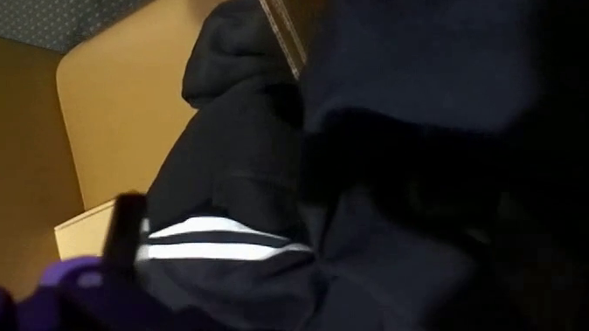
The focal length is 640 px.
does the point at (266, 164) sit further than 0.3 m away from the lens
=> Yes
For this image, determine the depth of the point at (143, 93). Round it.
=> Approximately 0.75 m.
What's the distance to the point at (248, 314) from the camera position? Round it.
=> Its depth is about 0.47 m.
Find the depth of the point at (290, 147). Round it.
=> It's about 0.45 m away.
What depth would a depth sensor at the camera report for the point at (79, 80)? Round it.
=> The depth is 0.83 m.
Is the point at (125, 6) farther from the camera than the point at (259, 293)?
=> Yes
